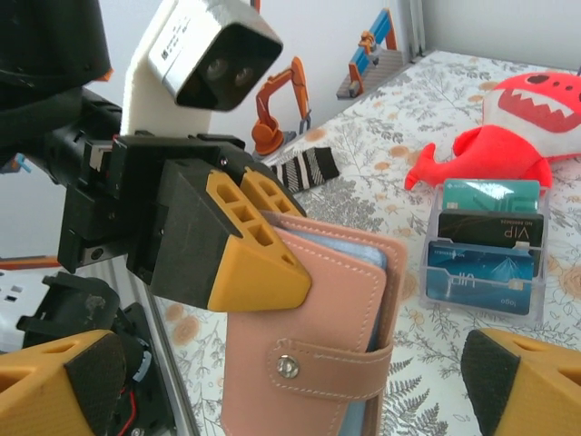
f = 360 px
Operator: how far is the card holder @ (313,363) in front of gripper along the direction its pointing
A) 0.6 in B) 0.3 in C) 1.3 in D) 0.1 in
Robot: C) 1.3 in
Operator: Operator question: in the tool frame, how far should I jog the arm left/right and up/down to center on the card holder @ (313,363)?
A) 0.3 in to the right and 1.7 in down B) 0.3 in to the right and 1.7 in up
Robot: A) 0.3 in to the right and 1.7 in down
